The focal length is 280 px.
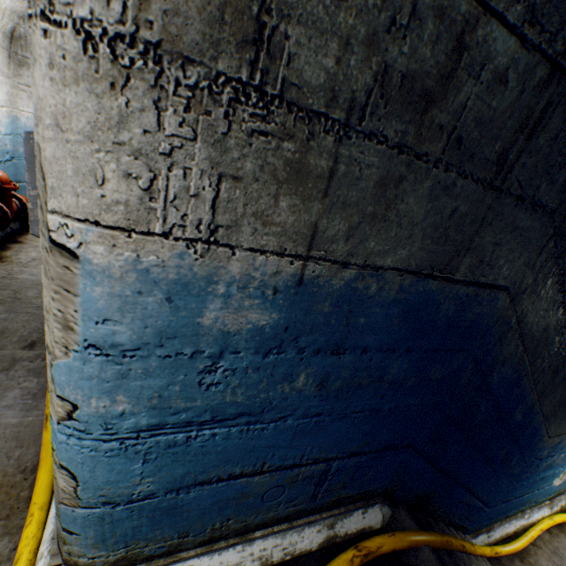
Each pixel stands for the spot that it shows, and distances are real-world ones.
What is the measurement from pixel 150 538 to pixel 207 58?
5.30ft

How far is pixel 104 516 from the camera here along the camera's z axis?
3.27ft

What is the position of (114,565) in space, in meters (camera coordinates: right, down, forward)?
(-0.67, 1.13, 1.14)

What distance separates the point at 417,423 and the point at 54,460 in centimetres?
157

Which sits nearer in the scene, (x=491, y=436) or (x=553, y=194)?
(x=553, y=194)

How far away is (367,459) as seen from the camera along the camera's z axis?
58.0 inches

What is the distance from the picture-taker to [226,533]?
1319 mm

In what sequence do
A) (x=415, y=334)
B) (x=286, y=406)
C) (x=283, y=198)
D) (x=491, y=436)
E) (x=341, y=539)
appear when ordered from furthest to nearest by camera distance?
(x=491, y=436)
(x=341, y=539)
(x=415, y=334)
(x=286, y=406)
(x=283, y=198)

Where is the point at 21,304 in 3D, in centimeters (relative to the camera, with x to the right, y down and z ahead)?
(-251, 21, 273)

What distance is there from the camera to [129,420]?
2.79 feet

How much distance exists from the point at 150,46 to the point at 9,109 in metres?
5.14

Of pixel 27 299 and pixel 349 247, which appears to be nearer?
pixel 349 247

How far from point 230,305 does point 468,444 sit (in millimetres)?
1998

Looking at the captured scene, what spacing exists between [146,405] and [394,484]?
1.64 meters

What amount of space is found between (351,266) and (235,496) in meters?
1.10

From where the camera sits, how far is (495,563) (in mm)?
2893

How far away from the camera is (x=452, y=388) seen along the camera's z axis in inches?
57.0

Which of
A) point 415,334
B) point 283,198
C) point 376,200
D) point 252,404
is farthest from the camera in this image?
point 415,334

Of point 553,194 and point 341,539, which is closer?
point 553,194

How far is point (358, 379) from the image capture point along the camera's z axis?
1.15 m

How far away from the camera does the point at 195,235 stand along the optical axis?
68 centimetres

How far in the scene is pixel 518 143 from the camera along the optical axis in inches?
35.0

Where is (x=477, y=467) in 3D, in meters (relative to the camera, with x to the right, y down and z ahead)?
(1.45, 1.37, 2.11)
